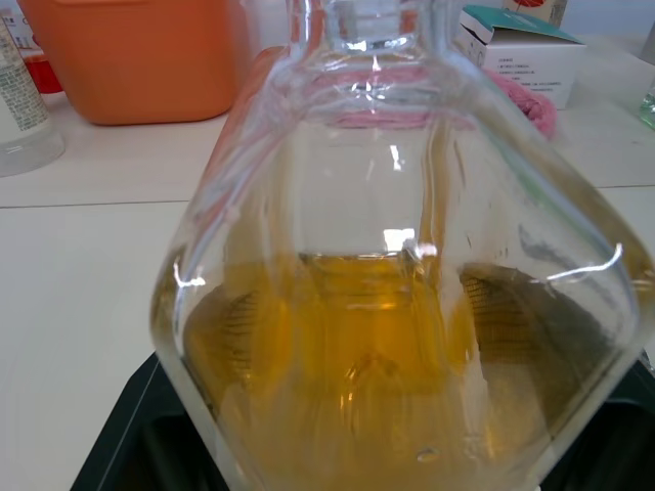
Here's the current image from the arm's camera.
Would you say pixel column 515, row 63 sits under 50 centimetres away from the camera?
yes
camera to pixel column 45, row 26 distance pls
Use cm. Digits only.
30.2
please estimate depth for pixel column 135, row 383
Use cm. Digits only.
6.4
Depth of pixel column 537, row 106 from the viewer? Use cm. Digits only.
19.9
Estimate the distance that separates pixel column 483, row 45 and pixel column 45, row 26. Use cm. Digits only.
33.3
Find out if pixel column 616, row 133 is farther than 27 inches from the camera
no
